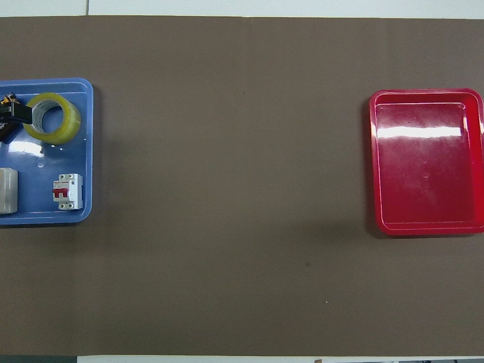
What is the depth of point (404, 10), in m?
0.904
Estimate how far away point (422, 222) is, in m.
0.841
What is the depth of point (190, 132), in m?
0.870
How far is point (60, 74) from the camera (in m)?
0.880
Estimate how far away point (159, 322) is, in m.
0.817
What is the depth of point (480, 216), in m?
0.834
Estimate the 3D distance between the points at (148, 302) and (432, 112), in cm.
79.5
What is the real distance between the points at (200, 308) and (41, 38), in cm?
74.7
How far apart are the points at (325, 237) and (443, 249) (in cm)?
27.0
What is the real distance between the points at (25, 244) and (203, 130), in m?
0.484
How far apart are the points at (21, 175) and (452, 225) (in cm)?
99.6
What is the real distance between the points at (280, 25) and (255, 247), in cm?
53.7
